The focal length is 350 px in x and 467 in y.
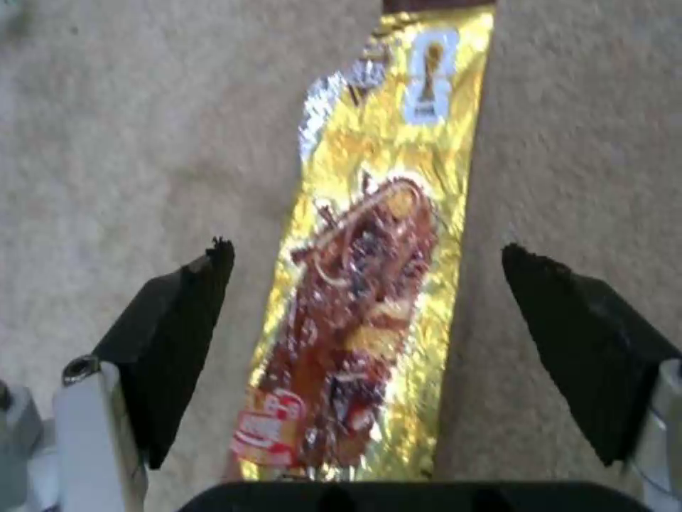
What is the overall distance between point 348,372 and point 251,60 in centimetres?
12.9

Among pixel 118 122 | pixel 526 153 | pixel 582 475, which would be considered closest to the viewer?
pixel 582 475

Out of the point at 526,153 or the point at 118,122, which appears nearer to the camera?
the point at 526,153

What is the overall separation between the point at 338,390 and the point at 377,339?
0.020 meters

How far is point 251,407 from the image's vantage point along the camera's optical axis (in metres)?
0.130

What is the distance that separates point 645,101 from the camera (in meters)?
0.142

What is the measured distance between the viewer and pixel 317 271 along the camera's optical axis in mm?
134

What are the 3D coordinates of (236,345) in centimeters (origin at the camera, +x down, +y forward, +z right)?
(2.8, 14.4, -4.4)

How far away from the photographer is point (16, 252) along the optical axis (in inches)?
6.75

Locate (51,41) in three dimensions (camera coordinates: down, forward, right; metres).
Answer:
(-0.095, 0.201, -0.171)

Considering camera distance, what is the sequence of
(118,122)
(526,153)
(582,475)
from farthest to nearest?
1. (118,122)
2. (526,153)
3. (582,475)

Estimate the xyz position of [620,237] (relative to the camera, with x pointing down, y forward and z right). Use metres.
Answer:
(-0.006, 0.132, 0.107)

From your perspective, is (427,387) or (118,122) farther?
(118,122)

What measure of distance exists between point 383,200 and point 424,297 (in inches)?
1.24

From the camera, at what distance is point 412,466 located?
11.4cm

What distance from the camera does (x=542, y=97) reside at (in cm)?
14.9

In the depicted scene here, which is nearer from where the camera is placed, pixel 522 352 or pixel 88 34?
pixel 522 352

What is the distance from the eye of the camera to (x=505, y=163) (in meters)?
0.145

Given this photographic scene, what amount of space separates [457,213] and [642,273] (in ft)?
0.230

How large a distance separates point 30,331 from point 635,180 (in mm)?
267

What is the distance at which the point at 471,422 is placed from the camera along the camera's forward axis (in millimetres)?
125

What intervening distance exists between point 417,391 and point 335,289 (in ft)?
0.131

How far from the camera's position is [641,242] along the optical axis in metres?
0.130
